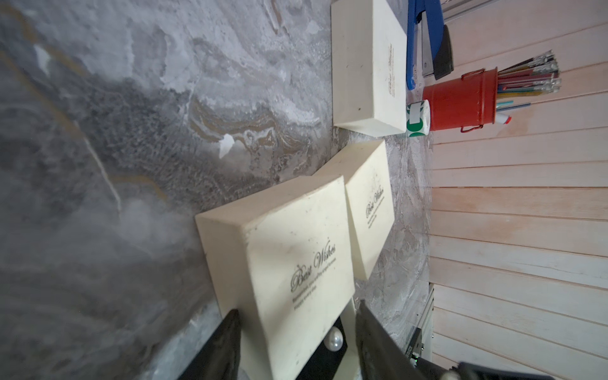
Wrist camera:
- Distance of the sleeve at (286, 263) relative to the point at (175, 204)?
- 53 millimeters
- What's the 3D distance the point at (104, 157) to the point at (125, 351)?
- 67 millimeters
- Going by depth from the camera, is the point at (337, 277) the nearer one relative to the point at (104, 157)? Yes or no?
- no
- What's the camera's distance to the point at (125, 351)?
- 79 millimeters
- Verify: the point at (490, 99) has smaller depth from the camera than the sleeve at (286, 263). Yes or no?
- no
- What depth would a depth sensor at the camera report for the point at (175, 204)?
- 91 millimeters
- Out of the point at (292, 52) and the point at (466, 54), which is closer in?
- the point at (292, 52)
